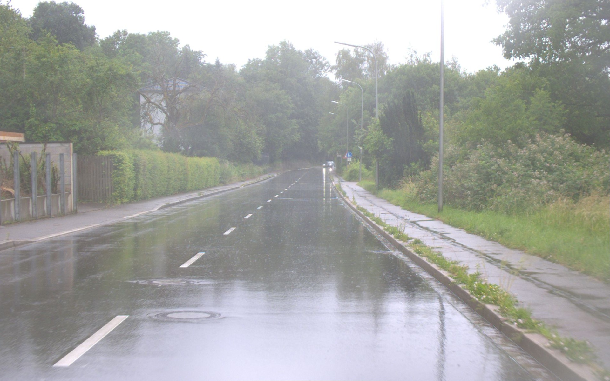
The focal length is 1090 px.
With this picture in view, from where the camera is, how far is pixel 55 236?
24.2 metres

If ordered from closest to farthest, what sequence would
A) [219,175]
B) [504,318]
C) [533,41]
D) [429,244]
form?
1. [504,318]
2. [429,244]
3. [533,41]
4. [219,175]

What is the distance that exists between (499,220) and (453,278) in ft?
36.8

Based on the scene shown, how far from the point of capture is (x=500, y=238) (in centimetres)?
2145

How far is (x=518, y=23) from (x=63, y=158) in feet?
55.1

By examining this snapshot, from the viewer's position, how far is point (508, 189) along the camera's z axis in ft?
99.9

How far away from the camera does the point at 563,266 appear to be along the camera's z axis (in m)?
16.0

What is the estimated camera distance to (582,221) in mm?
22218

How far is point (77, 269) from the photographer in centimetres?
3711

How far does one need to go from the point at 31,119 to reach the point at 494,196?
22225 millimetres

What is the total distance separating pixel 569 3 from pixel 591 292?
26620 millimetres

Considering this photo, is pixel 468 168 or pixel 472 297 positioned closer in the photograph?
pixel 472 297

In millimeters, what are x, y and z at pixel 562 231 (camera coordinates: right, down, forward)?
(4854, 837, 20369)

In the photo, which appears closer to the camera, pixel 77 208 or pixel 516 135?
pixel 516 135

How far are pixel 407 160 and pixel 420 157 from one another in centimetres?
79

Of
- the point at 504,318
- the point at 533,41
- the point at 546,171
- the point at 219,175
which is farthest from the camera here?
the point at 219,175

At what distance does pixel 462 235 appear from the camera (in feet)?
76.8

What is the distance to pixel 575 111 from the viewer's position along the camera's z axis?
38699mm

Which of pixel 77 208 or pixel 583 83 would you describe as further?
pixel 583 83

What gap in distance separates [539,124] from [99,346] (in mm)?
24556

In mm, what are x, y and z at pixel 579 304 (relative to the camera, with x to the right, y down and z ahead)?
(2967, 1254, 11705)

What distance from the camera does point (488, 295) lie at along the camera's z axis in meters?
12.0

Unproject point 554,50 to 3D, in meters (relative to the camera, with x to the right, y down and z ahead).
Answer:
(8.64, -4.66, 37.40)
